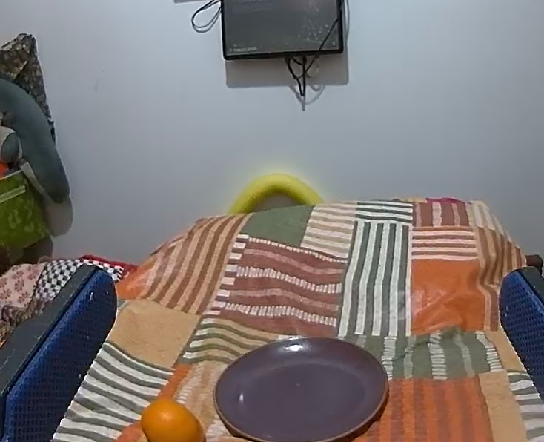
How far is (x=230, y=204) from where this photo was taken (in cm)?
166.6

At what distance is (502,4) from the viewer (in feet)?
4.17

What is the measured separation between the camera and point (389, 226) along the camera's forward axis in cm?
84.0

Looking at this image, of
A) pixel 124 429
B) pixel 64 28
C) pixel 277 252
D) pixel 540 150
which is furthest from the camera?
pixel 64 28

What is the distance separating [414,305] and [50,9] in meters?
1.70

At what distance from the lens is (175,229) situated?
1739mm

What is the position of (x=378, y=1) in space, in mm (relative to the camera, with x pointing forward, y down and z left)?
(1346, -709, -345)

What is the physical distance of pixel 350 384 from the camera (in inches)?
20.00

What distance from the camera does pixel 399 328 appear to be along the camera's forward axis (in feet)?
2.08

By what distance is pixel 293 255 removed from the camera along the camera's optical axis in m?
0.78

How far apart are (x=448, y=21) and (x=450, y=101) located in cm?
27.4

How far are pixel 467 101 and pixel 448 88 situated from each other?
3.16 inches

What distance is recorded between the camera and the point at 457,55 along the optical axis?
53.52 inches

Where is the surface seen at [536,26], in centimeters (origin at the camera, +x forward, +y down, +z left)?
(127.3, -63.8, -90.5)

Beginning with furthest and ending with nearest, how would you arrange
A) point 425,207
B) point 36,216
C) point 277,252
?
point 36,216 → point 425,207 → point 277,252

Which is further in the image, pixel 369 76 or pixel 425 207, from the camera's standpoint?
pixel 369 76

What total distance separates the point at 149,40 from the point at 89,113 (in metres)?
0.38

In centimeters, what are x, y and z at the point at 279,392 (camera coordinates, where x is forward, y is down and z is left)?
(51.0, 20.1, -0.6)

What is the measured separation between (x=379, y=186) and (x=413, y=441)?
48.15 inches

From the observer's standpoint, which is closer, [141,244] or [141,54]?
[141,54]

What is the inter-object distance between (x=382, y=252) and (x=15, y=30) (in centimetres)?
171.2

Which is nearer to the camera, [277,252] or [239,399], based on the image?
[239,399]

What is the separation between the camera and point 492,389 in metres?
0.46
